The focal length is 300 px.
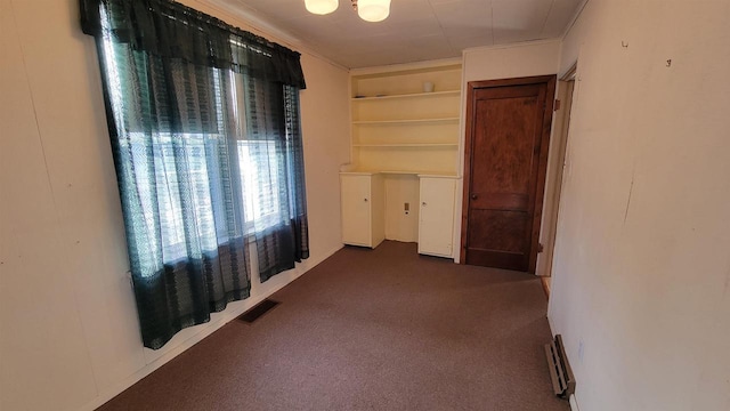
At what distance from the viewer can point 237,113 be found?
7.81 feet

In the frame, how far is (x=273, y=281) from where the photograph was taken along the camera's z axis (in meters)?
2.97

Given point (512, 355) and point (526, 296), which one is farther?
point (526, 296)

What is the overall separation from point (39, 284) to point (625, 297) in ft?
8.31

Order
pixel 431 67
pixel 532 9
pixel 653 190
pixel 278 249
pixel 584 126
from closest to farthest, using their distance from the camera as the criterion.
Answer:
1. pixel 653 190
2. pixel 584 126
3. pixel 532 9
4. pixel 278 249
5. pixel 431 67

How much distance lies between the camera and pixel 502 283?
3154 millimetres

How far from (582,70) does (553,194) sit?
1.47 metres

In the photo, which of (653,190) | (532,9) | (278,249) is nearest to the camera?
(653,190)

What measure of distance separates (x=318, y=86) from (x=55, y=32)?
89.3 inches

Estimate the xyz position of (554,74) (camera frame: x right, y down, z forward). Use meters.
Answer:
(1.87, -1.29, 3.00)

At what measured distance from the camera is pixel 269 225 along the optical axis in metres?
2.76

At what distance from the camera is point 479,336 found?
90.7 inches

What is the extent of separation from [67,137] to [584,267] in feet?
9.08

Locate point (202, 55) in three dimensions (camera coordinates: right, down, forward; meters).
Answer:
(-1.07, -0.99, 2.00)

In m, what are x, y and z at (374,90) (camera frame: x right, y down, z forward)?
(0.14, -1.61, 4.27)

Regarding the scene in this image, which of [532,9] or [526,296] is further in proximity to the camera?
[526,296]

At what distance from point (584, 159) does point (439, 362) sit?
158 centimetres

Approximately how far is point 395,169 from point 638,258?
3350mm

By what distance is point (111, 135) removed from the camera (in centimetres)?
159

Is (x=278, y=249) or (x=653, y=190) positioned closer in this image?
(x=653, y=190)

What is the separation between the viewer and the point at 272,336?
2.33 metres

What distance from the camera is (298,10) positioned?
227 centimetres

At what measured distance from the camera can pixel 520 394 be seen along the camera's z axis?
5.82 ft
